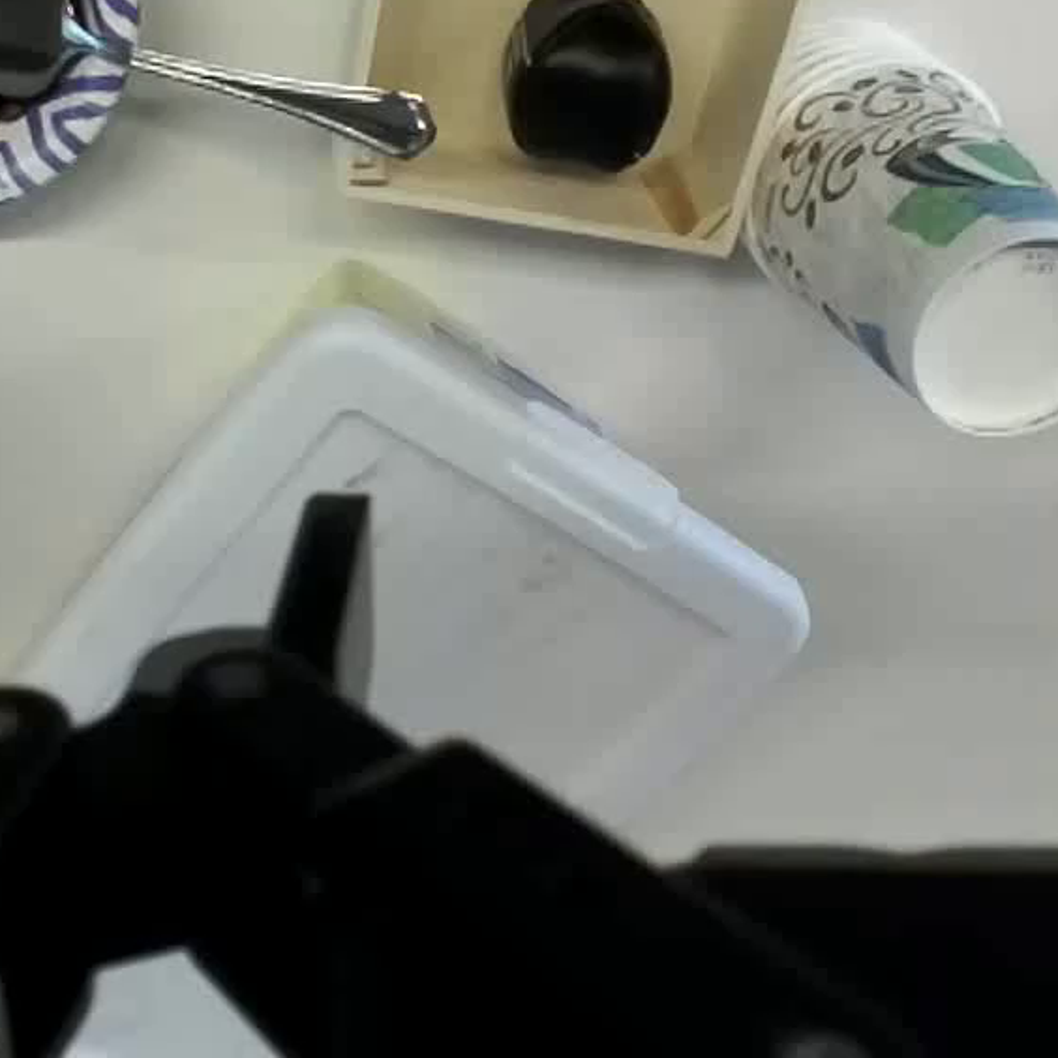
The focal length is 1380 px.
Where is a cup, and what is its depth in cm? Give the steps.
Position in the image: (912, 226)
Edges: (847, 336), (1010, 140)
Apparent size = √((1010 − 847)² + (336 − 140)²) = 255 px
Physical size ≈ 6.9 cm
Distance = focal length × physical size ÷ apparent size = 1380 × 6.9 ÷ 255 = 37.3 cm
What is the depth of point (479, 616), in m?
0.448
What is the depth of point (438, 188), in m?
0.438
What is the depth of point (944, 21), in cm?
48.5
